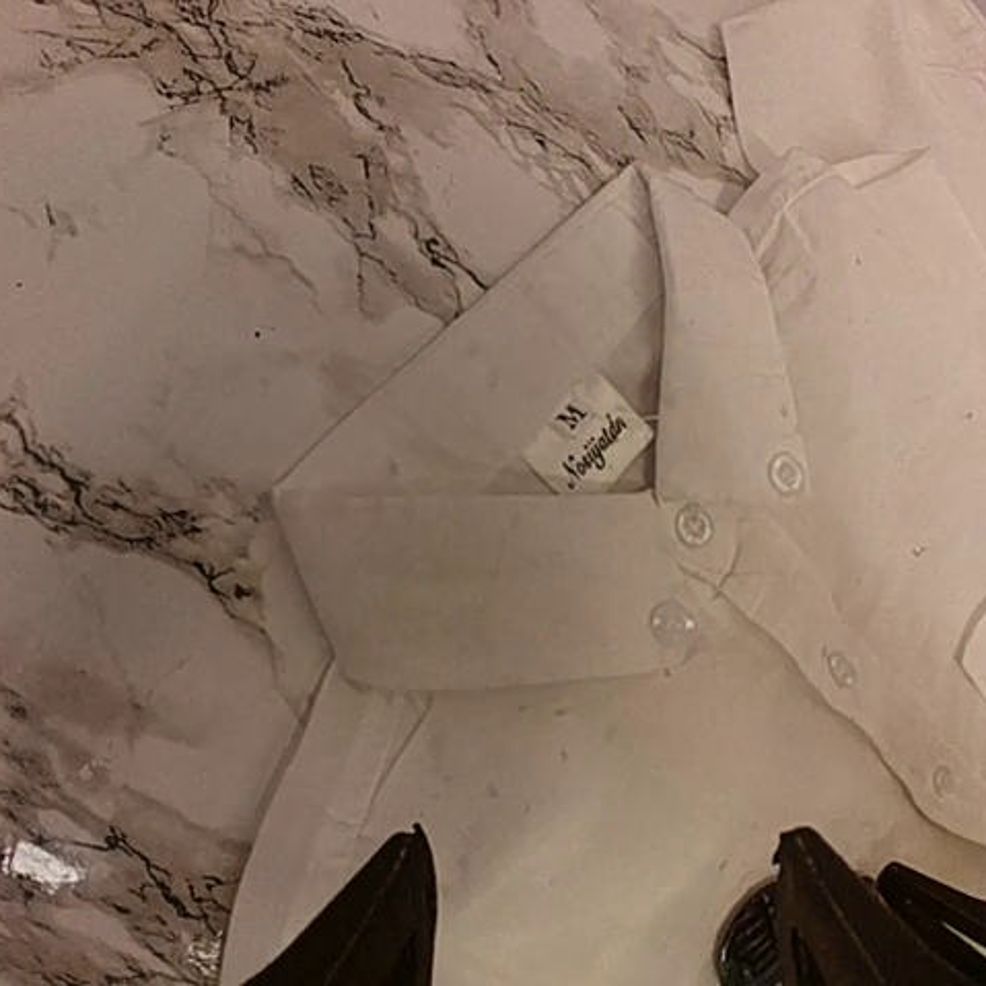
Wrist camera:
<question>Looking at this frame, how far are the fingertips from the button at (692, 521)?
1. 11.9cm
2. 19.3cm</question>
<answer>1</answer>
